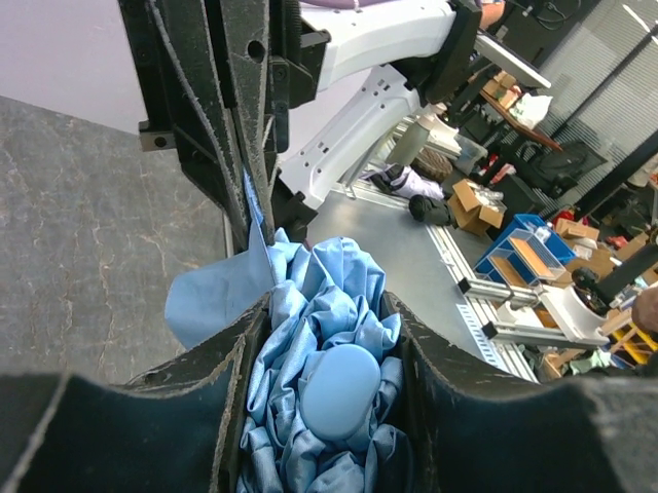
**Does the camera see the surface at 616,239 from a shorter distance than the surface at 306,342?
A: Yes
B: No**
B

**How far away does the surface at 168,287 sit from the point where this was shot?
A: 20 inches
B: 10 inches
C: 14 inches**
A

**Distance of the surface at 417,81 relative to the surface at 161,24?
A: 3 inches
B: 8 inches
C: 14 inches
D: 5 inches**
C

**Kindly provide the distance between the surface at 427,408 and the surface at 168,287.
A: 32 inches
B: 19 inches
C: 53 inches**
B

